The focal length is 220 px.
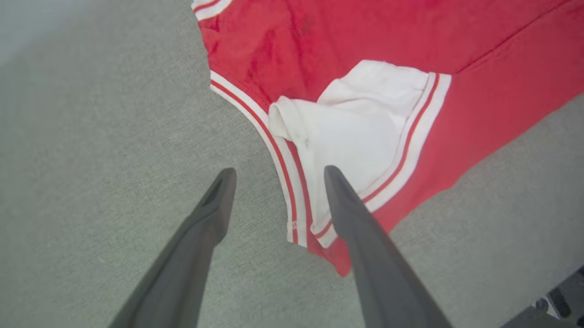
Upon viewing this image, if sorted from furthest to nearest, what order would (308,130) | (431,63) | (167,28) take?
(167,28)
(431,63)
(308,130)

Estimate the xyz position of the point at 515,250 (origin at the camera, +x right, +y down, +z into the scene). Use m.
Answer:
(0.192, 0.081, 0.182)

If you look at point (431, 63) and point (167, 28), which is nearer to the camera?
point (431, 63)

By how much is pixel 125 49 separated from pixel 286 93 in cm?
17.6

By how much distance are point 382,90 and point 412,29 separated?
0.069 meters

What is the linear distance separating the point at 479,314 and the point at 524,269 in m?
0.056

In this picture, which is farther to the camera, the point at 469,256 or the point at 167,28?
the point at 167,28

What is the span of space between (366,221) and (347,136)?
103mm

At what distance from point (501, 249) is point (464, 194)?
0.059 meters

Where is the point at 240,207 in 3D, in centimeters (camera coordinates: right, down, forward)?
(-4.3, 4.2, 18.4)

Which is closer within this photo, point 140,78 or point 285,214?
point 285,214

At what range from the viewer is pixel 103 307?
0.597ft

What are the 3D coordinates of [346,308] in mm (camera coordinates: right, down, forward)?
(44, 123, 178)

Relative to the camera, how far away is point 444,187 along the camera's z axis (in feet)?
0.590

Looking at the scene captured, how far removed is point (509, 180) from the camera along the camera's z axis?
183 millimetres

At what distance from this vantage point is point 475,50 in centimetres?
19.0

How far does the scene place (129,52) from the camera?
218 mm

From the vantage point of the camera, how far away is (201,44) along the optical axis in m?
0.210

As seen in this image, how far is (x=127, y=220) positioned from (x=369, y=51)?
0.258 m

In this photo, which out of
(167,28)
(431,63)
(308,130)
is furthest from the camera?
(167,28)

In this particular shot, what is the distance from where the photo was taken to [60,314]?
7.29 inches

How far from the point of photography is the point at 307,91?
191 millimetres

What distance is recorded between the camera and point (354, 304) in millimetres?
178
